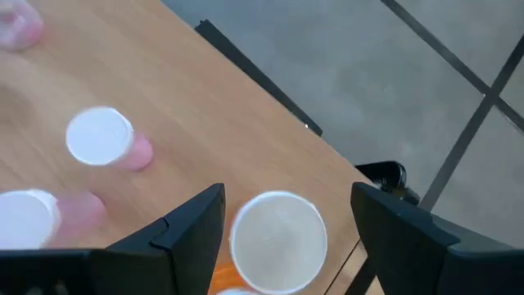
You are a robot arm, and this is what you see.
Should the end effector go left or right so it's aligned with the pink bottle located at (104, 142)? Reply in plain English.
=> Aligning the TCP with the pink bottle located at (104, 142) requires a shift to the left.
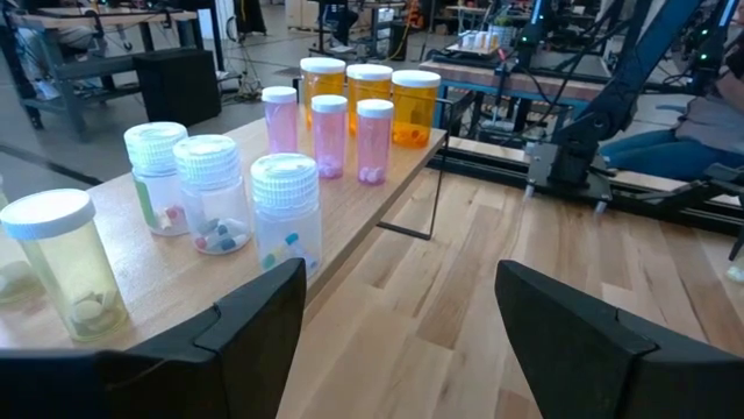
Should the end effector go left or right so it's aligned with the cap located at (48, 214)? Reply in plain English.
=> Aligning the TCP with the cap located at (48, 214) requires a shift to the left.
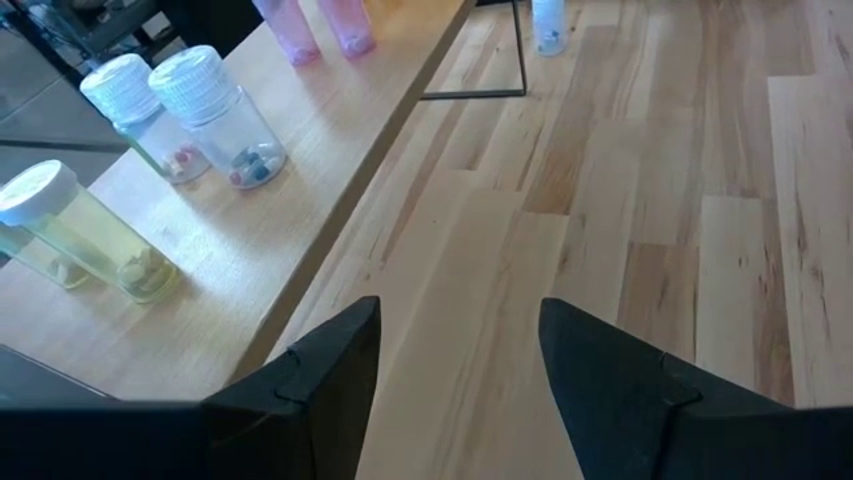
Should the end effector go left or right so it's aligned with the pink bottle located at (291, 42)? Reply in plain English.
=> Aligning the TCP with the pink bottle located at (291, 42) requires a shift to the left.
